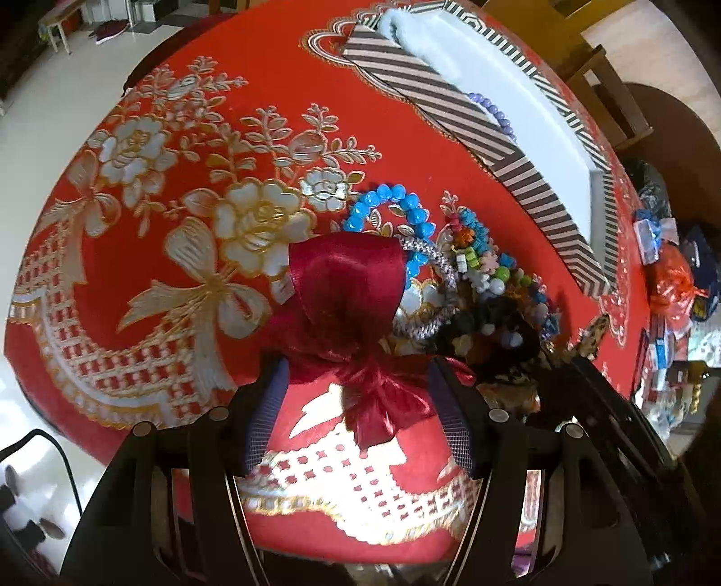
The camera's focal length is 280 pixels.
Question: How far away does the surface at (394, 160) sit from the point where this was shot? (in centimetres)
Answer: 15.7 centimetres

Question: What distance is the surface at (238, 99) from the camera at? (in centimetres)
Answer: 12.8 centimetres

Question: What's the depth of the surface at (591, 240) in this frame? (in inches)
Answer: 9.3 inches

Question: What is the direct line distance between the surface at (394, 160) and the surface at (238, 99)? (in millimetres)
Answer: 107 millimetres

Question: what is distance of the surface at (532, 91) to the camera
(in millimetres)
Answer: 235 millimetres

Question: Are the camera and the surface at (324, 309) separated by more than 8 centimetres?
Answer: yes

